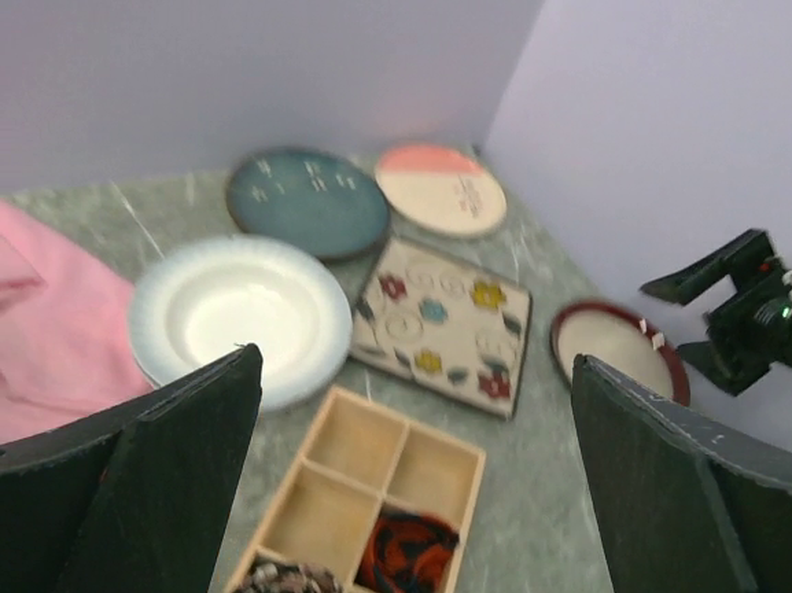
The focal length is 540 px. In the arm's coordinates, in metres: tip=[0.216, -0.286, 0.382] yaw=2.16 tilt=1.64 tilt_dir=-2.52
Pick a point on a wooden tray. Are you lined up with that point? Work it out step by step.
Wooden tray: at (367, 460)
Going straight down, the gripper lands: below the image
Error right in the image ≈ 0.059 m
Error up in the image ≈ 0.157 m
Image right, in the arm's axes = (cos(yaw), sin(yaw)) = (cos(2.16), sin(2.16)) = (-0.556, 0.831)
Image up, in the arm's axes = (-sin(yaw), cos(yaw)) = (-0.831, -0.556)
Move = error right · image right + error up · image up = 0.059 · (-0.556, 0.831) + 0.157 · (-0.831, -0.556) = (-0.163, -0.038) m
New position = tip + move = (0.216, -0.286) + (-0.163, -0.038) = (0.053, -0.324) m
Length of the move = √((-0.163)² + (-0.038)²) = 0.167 m
Lined up (within 0.02 m)? 0.167 ≥ 0.02, so no
